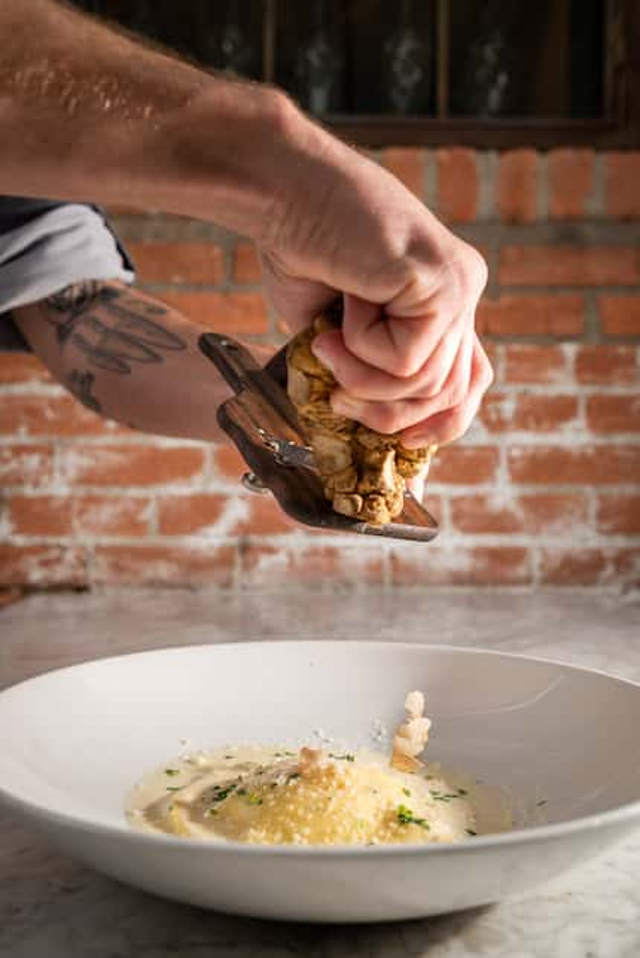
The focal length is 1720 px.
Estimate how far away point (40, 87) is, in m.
1.084
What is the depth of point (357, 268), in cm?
109.8
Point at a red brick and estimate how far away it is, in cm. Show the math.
Location: (133, 464)
Edge pixels: (64, 466), (204, 463)
Span in the image = sqrt((204 - 64)**2 + (466 - 463)**2) = 140 px
True span ~ 19.5 cm
Distance = focal length * true span / span in the image = 1720 * 19.5 / 140 = 239.6 cm
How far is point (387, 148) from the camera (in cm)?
234.2
